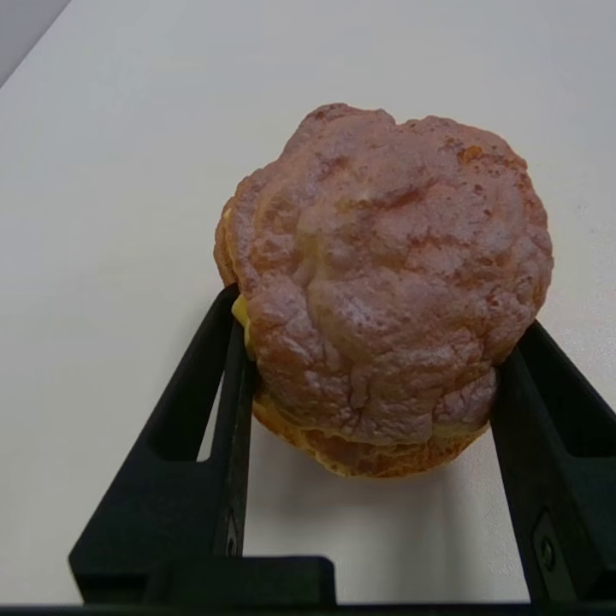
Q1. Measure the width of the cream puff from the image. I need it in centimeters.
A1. For the cream puff, the width is 6.6 cm.

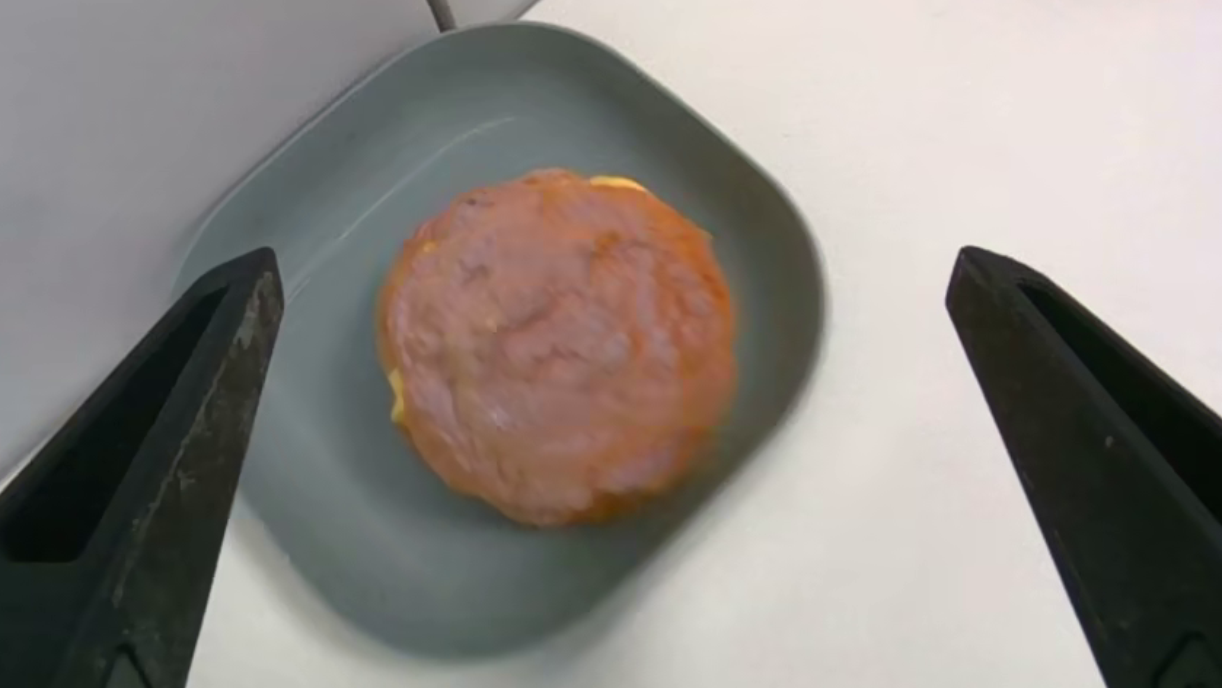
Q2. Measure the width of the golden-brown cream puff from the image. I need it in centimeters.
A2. For the golden-brown cream puff, the width is 7.1 cm.

